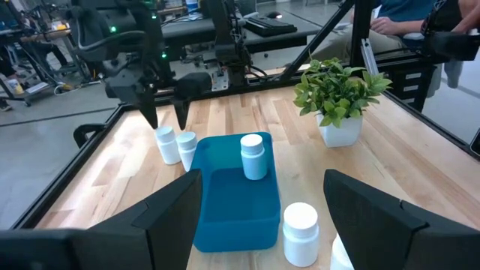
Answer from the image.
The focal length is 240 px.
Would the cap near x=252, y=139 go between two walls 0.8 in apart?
No.
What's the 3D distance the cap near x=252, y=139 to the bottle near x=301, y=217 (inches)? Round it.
6
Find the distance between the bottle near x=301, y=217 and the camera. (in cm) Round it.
25
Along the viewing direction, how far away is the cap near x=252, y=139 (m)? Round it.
0.37
